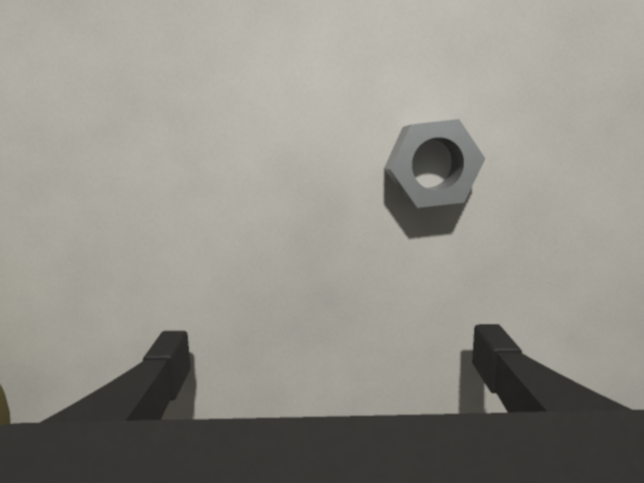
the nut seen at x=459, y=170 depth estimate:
16 cm
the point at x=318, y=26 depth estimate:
16 cm
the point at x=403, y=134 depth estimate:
16 cm
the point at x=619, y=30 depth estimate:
16 cm
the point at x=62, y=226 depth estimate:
17 cm
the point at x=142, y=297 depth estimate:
17 cm
